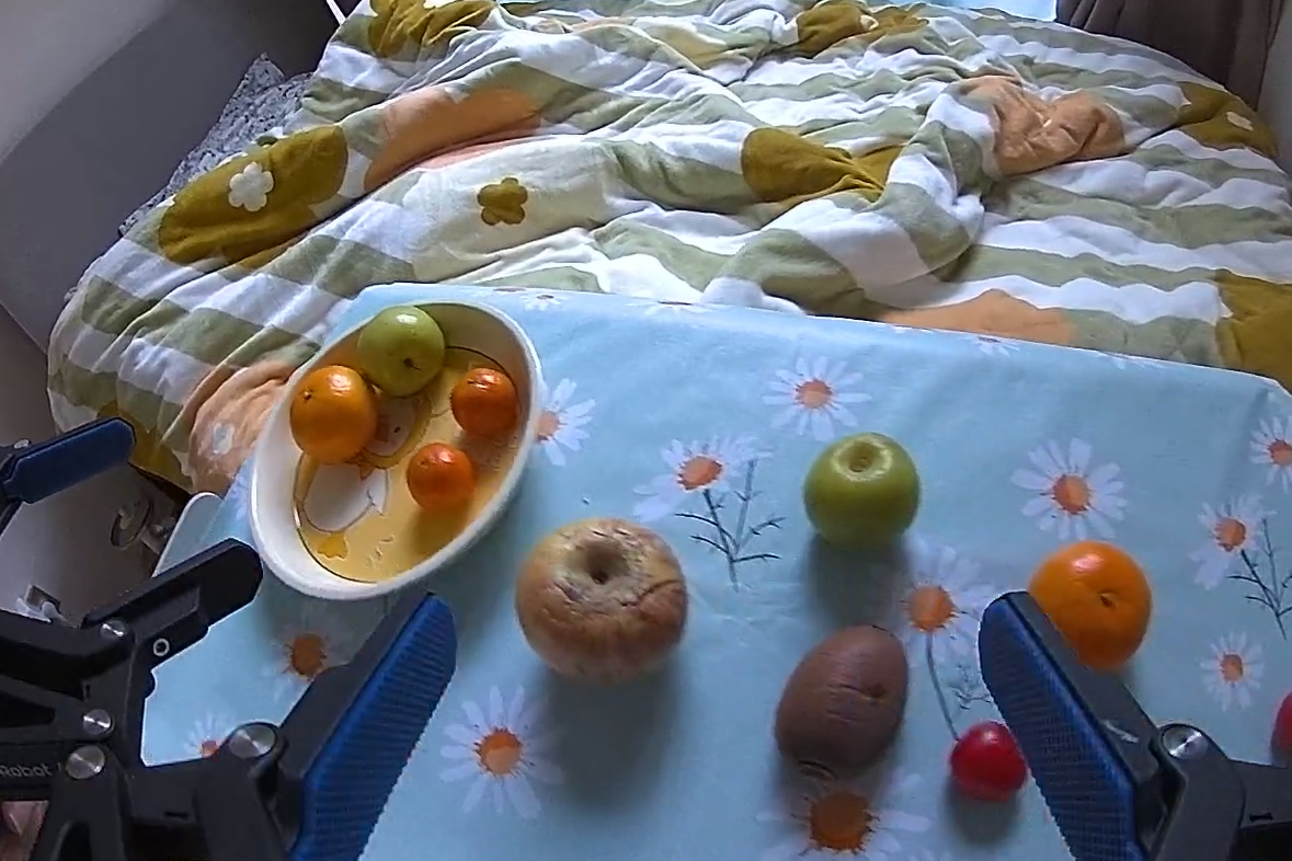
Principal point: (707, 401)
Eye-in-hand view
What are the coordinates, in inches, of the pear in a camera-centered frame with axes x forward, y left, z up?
(9.7, 1.7, -2.8)
